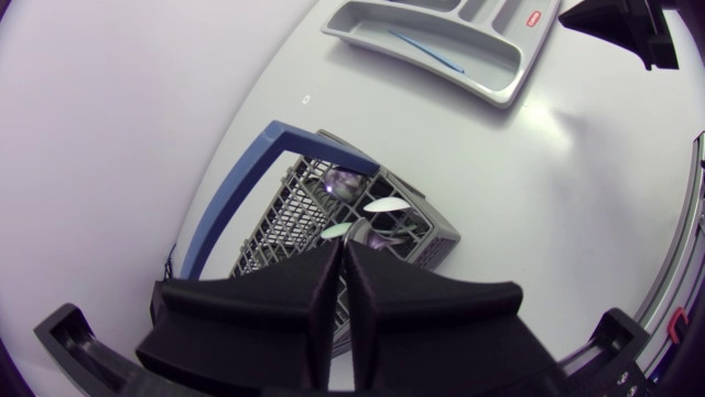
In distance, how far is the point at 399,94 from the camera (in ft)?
1.10

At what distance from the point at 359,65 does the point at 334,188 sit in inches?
11.82

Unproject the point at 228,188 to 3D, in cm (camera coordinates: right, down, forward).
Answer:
(-6.2, 0.4, 12.6)

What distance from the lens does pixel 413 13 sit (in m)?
0.30

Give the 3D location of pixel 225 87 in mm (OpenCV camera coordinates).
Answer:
(-322, -253, 601)

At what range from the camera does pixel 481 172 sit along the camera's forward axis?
24.4 cm

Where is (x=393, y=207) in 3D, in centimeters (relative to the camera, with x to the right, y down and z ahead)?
(3.2, 1.7, 15.2)

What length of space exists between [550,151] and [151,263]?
3.792 ft

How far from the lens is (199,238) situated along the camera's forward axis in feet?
0.43

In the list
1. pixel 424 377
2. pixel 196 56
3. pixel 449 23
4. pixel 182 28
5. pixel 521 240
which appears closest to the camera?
pixel 424 377

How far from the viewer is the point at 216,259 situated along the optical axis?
533mm

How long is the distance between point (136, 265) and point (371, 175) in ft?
3.33

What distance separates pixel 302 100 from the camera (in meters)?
0.47

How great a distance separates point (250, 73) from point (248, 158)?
2.002 ft

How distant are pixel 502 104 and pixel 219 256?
613 mm

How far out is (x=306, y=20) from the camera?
57.6cm

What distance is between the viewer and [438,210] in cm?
26.4

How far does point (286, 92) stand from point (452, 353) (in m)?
0.55

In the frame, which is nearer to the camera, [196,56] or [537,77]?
[537,77]

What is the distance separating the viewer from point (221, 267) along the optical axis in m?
0.51

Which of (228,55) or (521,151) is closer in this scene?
(521,151)

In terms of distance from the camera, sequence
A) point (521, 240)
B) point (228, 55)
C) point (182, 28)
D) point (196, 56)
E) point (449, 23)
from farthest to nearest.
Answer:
point (228, 55), point (196, 56), point (182, 28), point (449, 23), point (521, 240)

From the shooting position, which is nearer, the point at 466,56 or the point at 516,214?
the point at 516,214
